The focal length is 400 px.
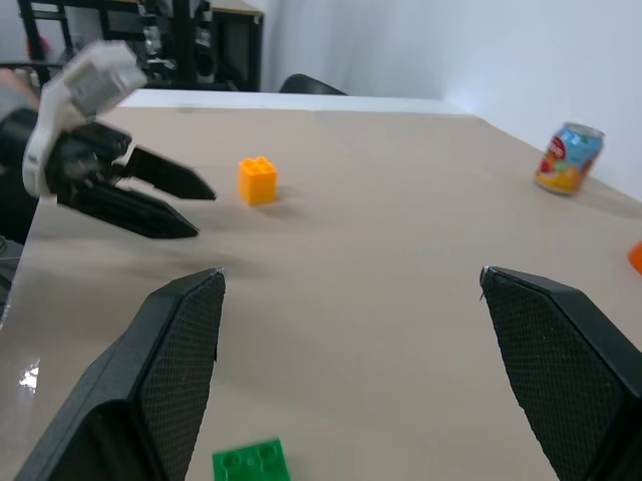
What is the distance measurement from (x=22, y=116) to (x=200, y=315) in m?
0.280

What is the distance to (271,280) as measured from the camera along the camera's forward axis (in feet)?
1.050

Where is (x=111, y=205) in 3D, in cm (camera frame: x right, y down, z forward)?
(-13.9, -2.3, 26.6)

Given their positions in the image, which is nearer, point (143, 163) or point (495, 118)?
point (143, 163)

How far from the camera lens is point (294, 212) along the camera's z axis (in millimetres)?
415

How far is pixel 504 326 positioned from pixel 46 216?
1.282ft

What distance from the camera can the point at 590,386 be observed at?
0.064m

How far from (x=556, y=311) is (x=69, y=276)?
32.2 centimetres

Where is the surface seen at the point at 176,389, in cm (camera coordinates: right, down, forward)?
(-2.5, 2.6, 6.9)

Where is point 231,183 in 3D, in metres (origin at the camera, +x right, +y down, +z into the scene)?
(-0.098, -0.063, 0.448)

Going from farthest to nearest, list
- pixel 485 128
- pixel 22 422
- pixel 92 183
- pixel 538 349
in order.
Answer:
pixel 485 128 → pixel 92 183 → pixel 22 422 → pixel 538 349

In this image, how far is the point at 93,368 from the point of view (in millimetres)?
61

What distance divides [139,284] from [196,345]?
0.245 metres

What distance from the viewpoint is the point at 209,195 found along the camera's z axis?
333 mm

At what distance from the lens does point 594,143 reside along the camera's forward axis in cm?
52.1

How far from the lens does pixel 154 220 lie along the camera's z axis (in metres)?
0.274

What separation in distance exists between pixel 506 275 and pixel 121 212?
252 mm

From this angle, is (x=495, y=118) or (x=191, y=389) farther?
(x=495, y=118)

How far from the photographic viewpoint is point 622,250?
17.75 inches

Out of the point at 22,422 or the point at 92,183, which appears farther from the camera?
the point at 92,183

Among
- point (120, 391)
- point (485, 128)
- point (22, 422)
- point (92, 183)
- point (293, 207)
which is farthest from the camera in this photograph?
point (485, 128)

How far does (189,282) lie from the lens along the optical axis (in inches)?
3.45

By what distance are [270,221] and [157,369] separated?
335mm
